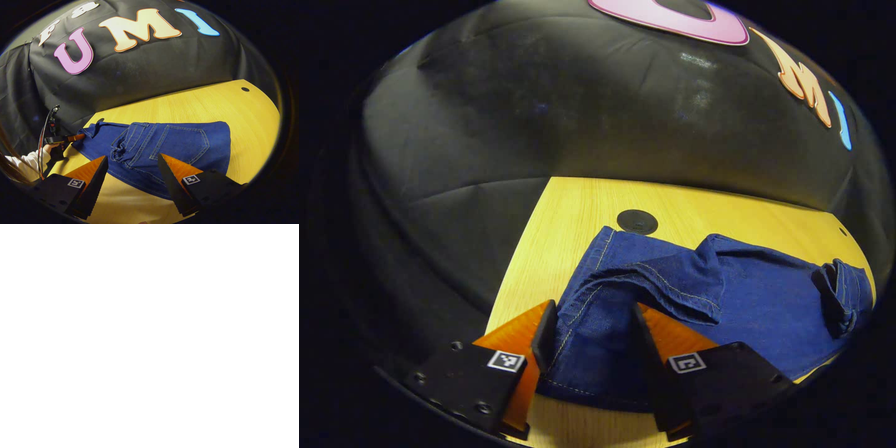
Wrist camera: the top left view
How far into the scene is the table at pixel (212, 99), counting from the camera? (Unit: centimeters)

38.6 cm.

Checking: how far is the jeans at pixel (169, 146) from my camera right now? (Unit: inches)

9.0 in.

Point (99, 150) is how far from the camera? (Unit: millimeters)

307 mm.

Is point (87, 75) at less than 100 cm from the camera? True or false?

True.

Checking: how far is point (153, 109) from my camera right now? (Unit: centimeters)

47.6 cm.

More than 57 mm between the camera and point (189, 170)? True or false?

True.

